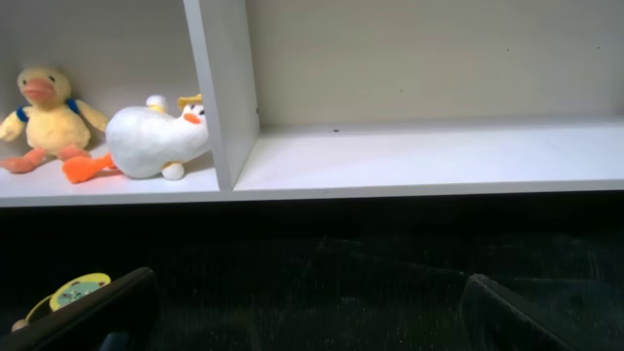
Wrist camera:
After mirroring the image horizontally, which of the two has the larger x coordinate, the white duck near (x=151, y=141) or the yellow duck near (x=44, y=111)? The yellow duck.
Sweeping the white duck near (x=151, y=141) away from the yellow duck near (x=44, y=111) means moving it which way in the image, right or left? Right.
